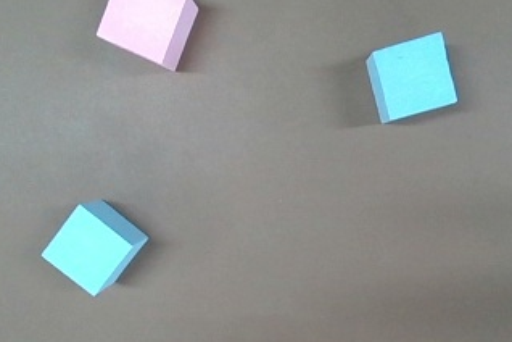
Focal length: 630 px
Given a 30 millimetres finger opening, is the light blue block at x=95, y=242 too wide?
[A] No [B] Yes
[B] Yes
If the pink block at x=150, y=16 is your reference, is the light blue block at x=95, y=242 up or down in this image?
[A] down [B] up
[A] down
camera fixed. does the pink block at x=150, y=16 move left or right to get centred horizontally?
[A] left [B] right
[B] right
